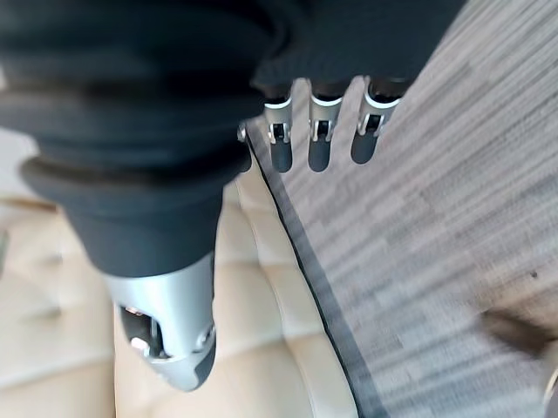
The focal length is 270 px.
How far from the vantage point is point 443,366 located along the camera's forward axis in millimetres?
546

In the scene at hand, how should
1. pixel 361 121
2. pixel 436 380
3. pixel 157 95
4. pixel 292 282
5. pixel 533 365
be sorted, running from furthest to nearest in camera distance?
pixel 292 282
pixel 436 380
pixel 533 365
pixel 361 121
pixel 157 95

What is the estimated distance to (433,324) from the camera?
22.38 inches

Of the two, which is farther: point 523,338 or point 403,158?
point 403,158

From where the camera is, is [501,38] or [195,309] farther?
[501,38]

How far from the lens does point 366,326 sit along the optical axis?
25.99 inches

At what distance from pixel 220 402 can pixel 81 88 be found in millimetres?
538

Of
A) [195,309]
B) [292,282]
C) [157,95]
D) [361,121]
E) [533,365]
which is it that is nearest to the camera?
[157,95]

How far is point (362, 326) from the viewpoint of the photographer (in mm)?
667

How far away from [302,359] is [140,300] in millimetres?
636

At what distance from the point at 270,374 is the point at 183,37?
1.974ft

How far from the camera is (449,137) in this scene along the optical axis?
1.967 feet

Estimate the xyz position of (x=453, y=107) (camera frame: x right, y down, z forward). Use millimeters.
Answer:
(404, -249, 602)

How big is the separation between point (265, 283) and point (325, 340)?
202 millimetres

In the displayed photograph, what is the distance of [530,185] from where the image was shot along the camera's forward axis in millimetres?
497

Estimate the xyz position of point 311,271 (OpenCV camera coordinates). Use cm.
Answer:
(12.7, 14.0, 78.8)

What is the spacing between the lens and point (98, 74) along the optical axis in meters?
0.04

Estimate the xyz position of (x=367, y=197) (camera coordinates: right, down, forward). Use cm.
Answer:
(25.8, -6.5, 71.4)

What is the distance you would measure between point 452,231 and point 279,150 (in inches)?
21.58

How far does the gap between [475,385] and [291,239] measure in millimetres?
522

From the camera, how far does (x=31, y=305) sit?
85.5 cm

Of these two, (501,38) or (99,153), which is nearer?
(99,153)

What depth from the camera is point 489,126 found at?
553 mm
